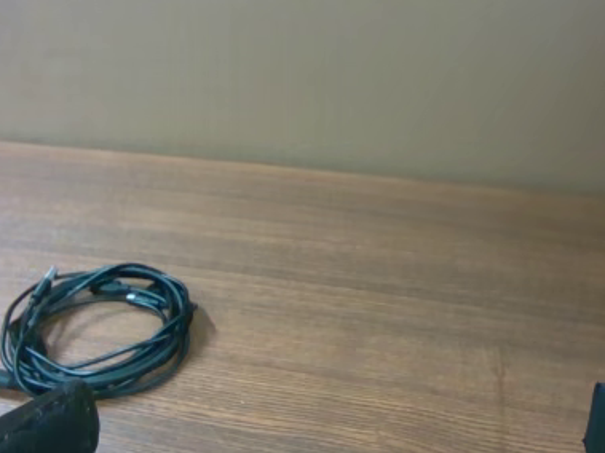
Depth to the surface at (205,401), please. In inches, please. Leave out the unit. 13
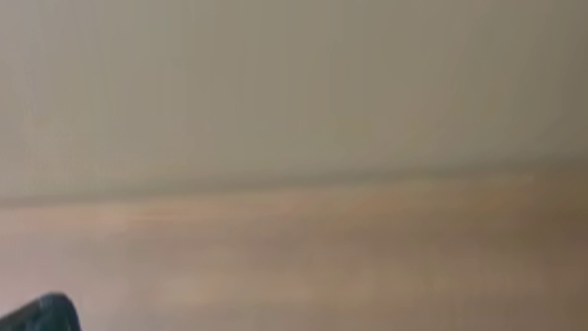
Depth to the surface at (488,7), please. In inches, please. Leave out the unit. 25
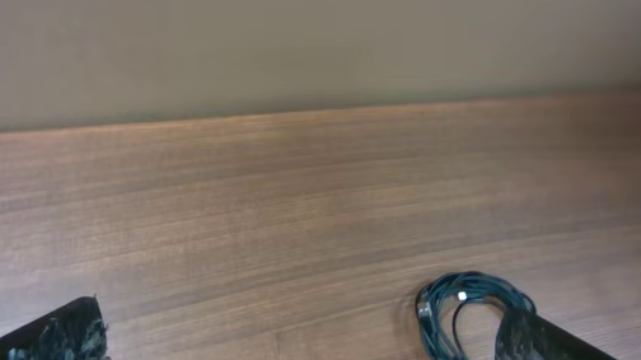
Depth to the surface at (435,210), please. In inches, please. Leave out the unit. 20
